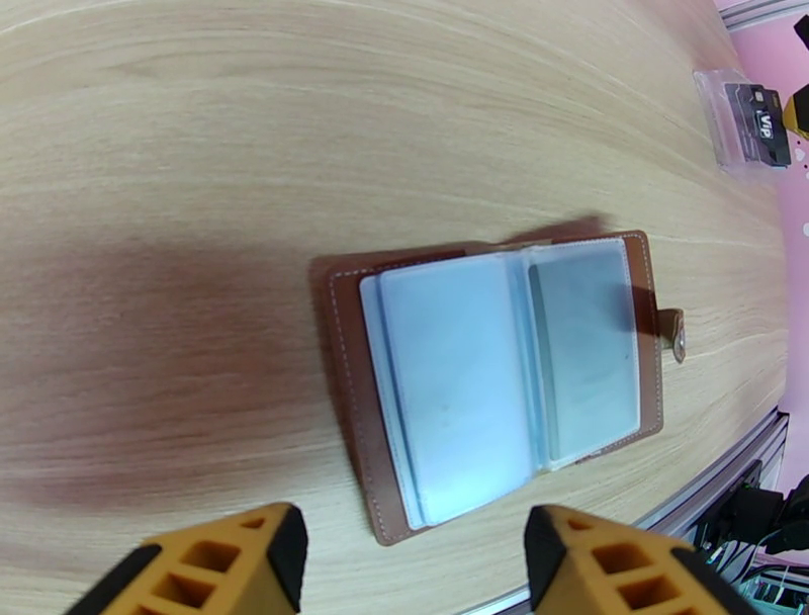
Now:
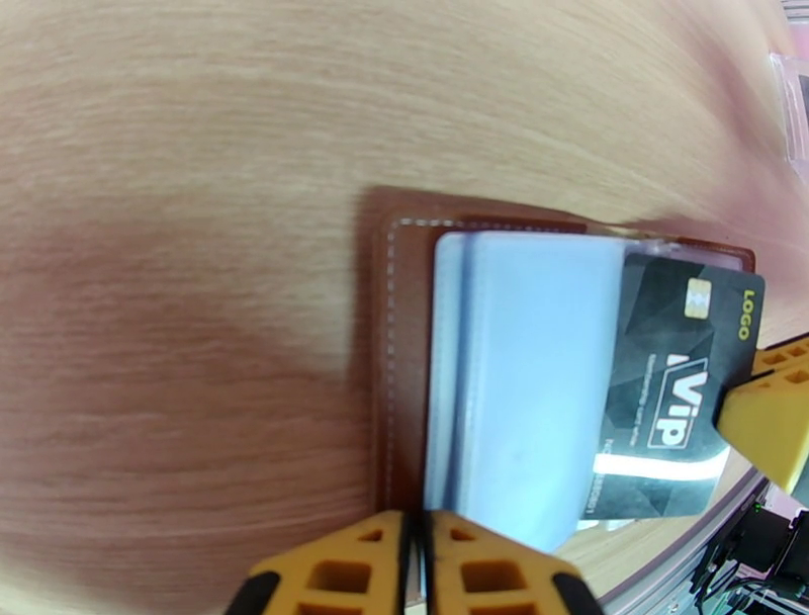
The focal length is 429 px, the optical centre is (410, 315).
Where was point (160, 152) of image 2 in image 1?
[234, 225]
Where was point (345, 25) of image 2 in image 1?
[327, 147]
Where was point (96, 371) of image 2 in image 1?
[198, 347]
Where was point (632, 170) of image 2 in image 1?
[529, 207]
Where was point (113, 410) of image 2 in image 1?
[208, 370]
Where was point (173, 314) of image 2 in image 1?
[247, 312]
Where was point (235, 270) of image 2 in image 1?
[280, 288]
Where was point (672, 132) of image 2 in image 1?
[567, 172]
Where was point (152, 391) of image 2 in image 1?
[233, 358]
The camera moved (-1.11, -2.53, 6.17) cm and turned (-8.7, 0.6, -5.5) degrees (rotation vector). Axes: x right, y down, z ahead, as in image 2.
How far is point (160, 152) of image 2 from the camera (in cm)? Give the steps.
In image 1: (234, 225)
Lens distortion: too large to triangulate
Estimated depth ~ 6.0 cm
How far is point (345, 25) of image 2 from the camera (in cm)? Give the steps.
In image 1: (327, 147)
Lens distortion: too large to triangulate
Estimated depth ~ 6.9 cm
